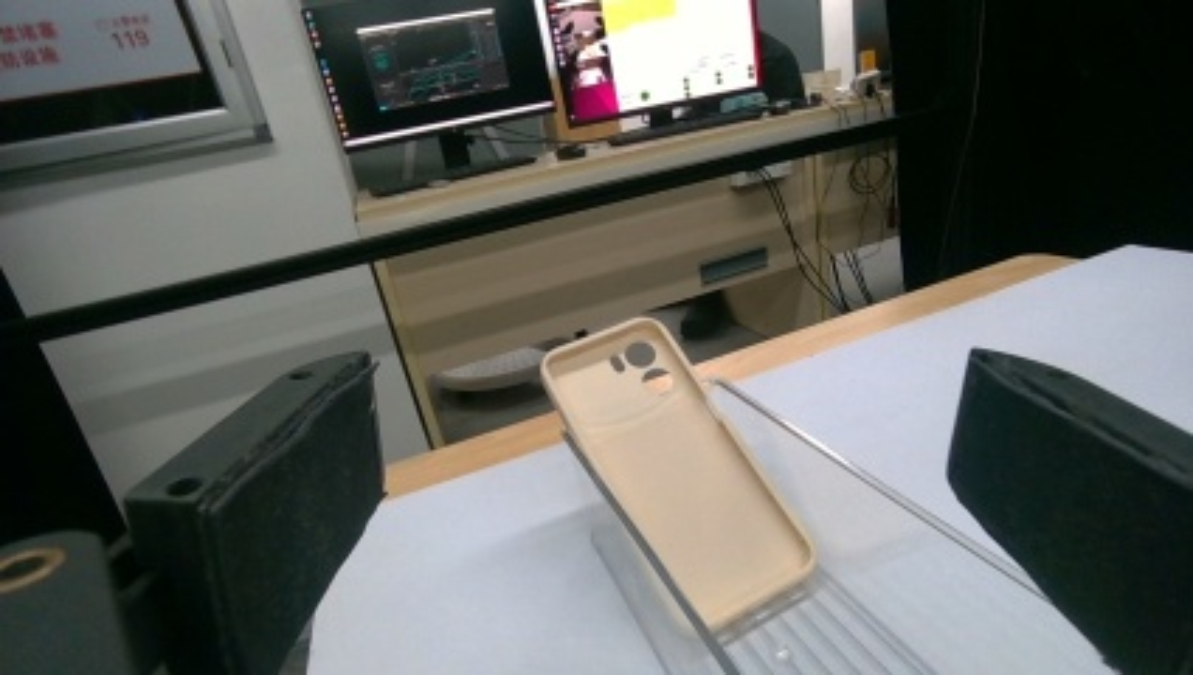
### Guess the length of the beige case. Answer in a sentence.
It comes to about 16.9 cm.

